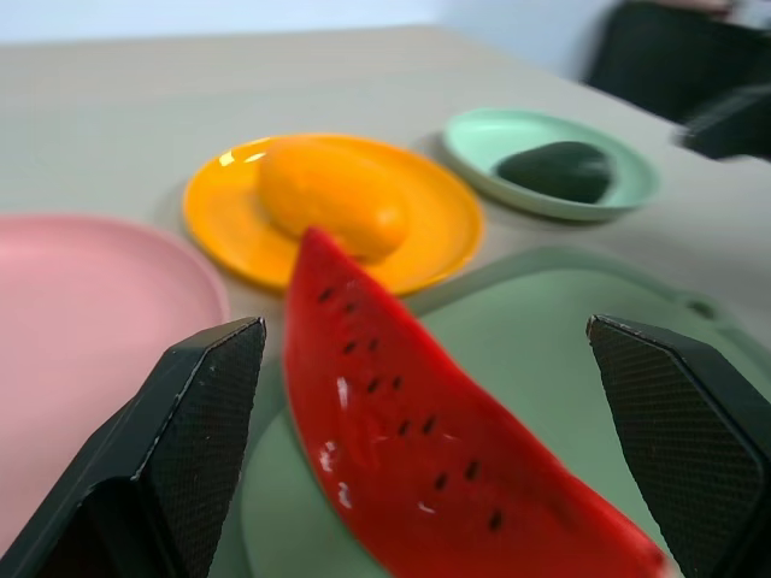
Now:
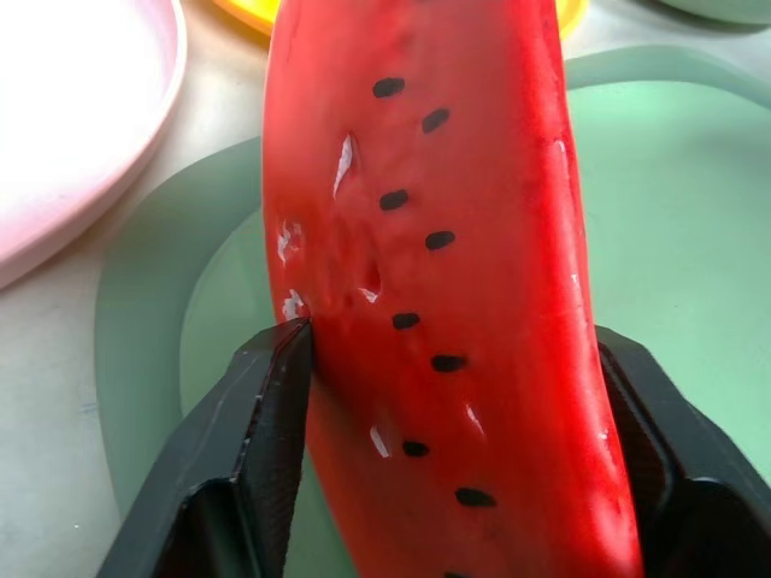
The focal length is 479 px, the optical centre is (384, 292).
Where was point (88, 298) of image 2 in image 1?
hidden
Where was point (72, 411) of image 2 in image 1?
hidden
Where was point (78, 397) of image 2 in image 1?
hidden
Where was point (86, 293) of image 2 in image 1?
hidden
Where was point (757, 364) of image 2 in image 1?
hidden
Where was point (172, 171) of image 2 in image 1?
hidden
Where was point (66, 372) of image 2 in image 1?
hidden
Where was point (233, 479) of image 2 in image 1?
on the gripper
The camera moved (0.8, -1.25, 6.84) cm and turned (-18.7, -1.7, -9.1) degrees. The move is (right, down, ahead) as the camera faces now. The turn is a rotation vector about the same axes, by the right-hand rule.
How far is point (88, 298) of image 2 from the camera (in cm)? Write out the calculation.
Same point in image 1: hidden, so can't triangulate
Depth by eye ≈ 12.3 cm
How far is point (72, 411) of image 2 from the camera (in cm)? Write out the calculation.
Same point in image 1: hidden, so can't triangulate
Depth by eye ≈ 11.0 cm
